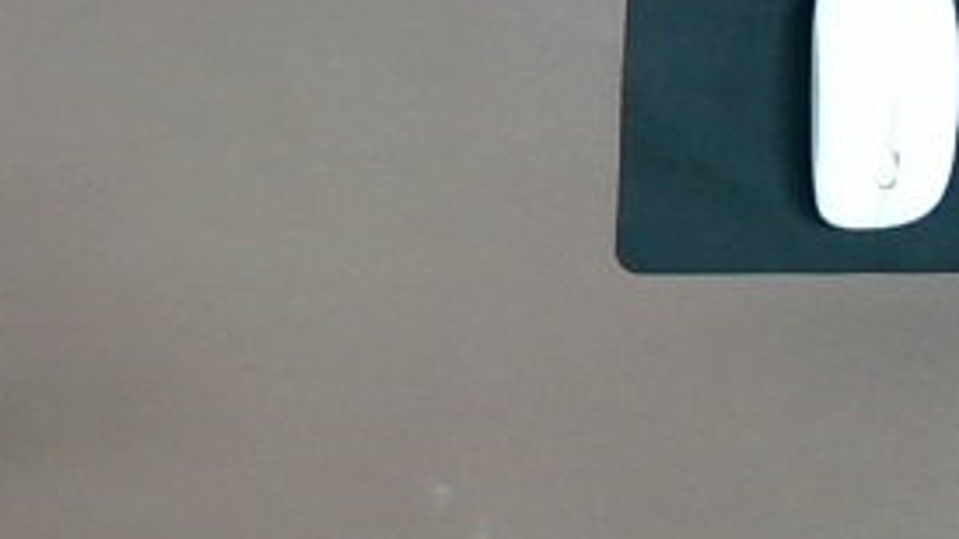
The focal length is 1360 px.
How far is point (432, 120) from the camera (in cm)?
55.8
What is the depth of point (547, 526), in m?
0.59
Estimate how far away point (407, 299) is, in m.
0.57
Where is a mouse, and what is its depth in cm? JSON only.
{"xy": [887, 19], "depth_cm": 53.5}
